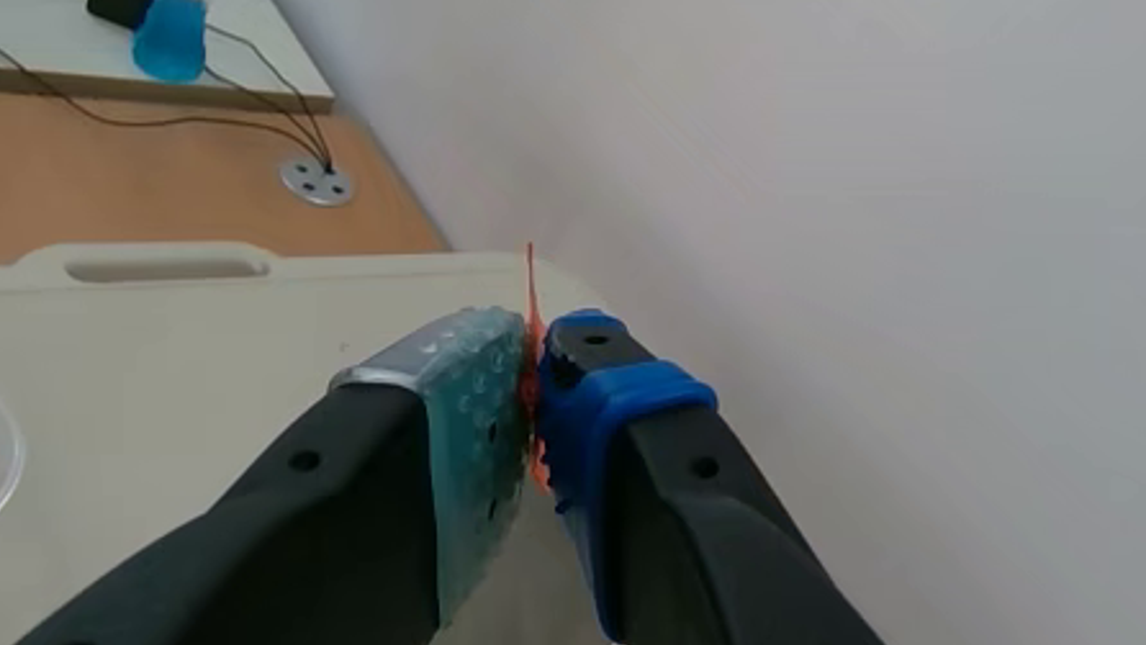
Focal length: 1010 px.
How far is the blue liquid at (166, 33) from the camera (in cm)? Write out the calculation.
Real span ~ 6.3 cm
Edge pixels: (137, 33), (204, 33)
Span in the image = 204 - 137 = 67 px
Depth = focal length * real span / span in the image = 1010 * 6.3 / 67 = 95.0 cm
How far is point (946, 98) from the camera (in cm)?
64.2
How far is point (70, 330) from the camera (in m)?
0.460
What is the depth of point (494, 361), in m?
0.118
